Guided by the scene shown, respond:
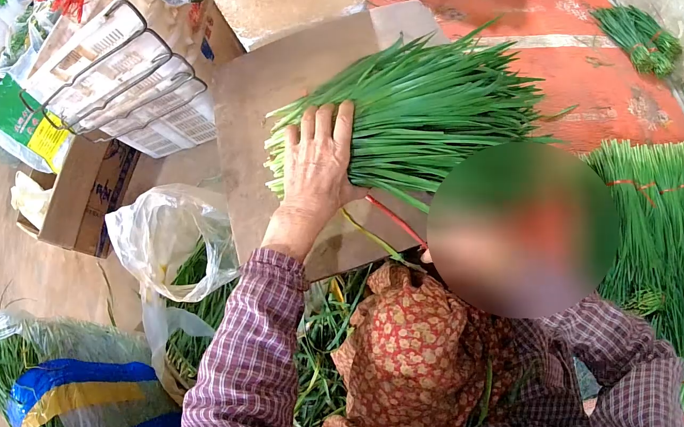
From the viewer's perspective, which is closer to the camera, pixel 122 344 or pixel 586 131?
pixel 122 344

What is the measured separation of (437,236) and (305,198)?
0.14m

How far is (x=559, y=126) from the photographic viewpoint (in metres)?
0.74

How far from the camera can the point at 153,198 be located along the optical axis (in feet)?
1.38

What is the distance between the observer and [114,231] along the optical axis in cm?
40.6

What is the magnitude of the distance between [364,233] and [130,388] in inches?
23.64

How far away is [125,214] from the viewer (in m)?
0.40

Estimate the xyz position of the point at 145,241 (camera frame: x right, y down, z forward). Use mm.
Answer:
(-299, 42, 432)

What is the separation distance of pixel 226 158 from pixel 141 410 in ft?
1.84

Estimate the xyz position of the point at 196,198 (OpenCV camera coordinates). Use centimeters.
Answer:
(-21.3, -2.2, 45.0)

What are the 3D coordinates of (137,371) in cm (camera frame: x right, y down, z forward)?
(-47.9, 36.6, 58.8)

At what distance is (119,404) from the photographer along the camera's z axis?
1.479 feet

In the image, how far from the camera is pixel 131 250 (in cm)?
41.8

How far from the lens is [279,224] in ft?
1.09

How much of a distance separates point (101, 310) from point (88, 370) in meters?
0.59

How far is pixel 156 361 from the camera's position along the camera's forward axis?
60.5 cm

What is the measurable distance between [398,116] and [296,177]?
0.14 m

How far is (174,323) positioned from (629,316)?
2.635 ft

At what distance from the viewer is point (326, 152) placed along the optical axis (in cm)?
35.5
